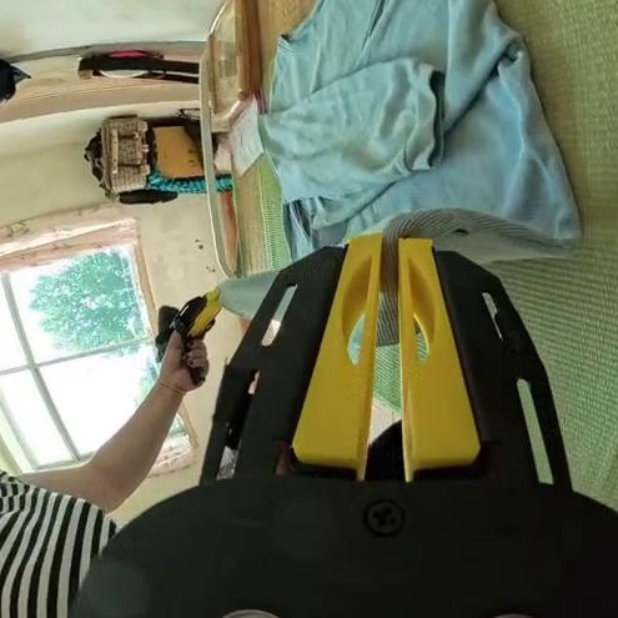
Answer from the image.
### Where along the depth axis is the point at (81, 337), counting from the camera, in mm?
About 3667 millimeters.

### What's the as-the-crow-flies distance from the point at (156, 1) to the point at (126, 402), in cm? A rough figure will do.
About 428 centimeters.

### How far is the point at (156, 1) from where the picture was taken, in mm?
About 851 millimeters.

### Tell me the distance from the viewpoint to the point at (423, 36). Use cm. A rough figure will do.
About 35 centimeters.

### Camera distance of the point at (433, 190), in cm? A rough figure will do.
About 43 centimeters.

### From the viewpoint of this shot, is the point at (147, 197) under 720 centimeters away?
Yep.

